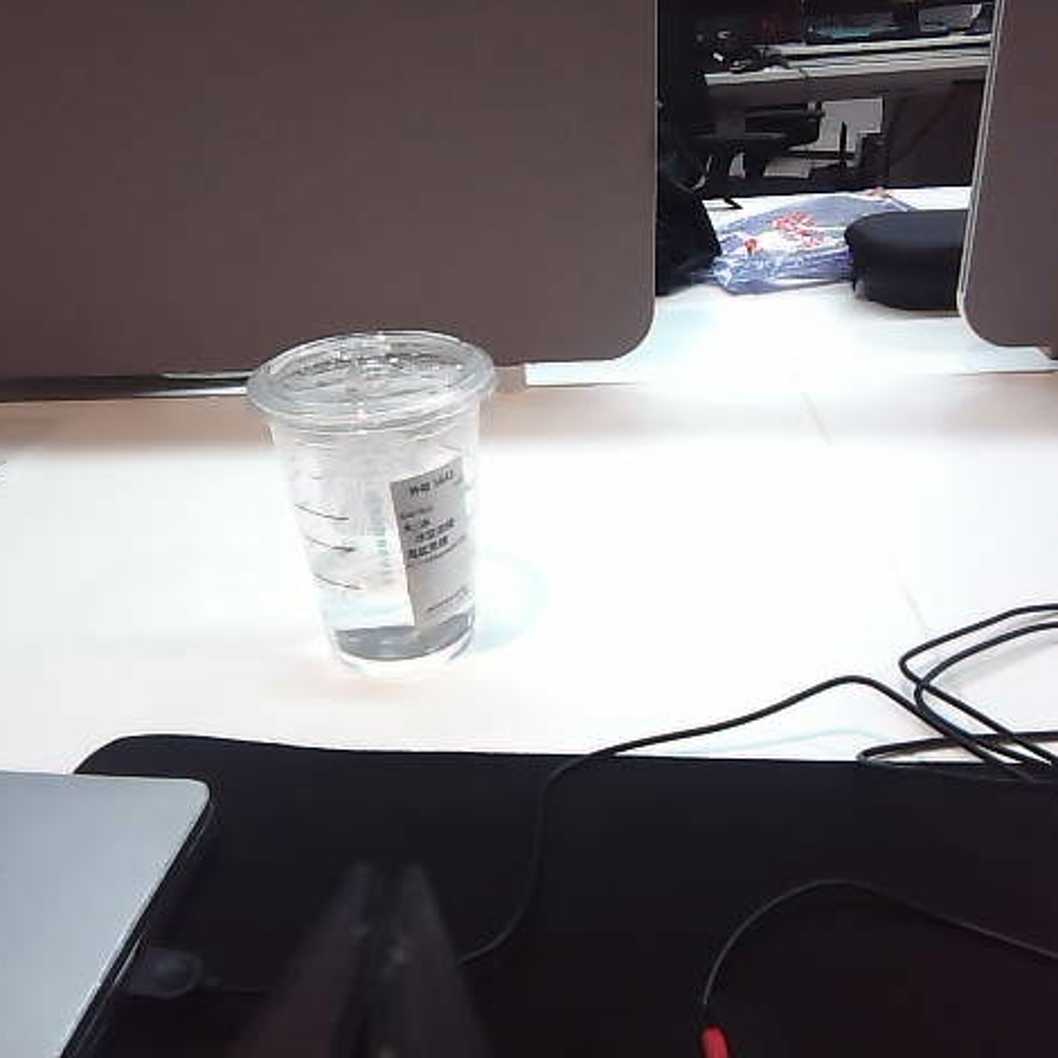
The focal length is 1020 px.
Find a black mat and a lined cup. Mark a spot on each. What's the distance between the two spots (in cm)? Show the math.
Black mat: pixel (701, 901), depth ≈ 30.0 cm
Lined cup: pixel (379, 503), depth ≈ 38.4 cm
Offset across the image ≈ 15.6 cm
Depth offset = 38.4 - 30.0 = 8.4 cm
Distance = sqrt(offset across the image^2 + depth offset^2) = sqrt(15.6^2 + 8.4^2) = 17.7 cm
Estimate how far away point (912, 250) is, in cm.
84.7
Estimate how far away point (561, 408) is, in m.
0.702
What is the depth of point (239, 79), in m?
0.647
